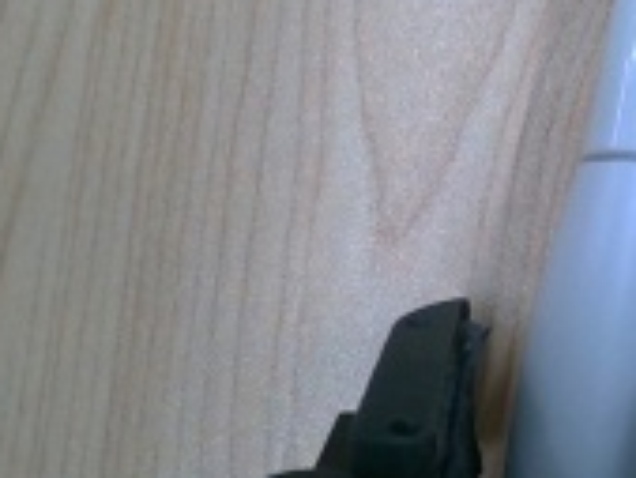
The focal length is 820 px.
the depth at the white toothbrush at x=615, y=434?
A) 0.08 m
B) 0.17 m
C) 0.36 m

A

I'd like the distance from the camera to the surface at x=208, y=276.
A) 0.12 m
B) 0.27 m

A

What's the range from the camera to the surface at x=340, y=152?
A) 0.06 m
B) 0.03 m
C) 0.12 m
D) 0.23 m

C

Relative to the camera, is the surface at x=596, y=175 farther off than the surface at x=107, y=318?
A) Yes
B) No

B

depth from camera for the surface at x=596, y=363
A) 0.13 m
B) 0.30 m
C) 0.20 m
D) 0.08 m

D

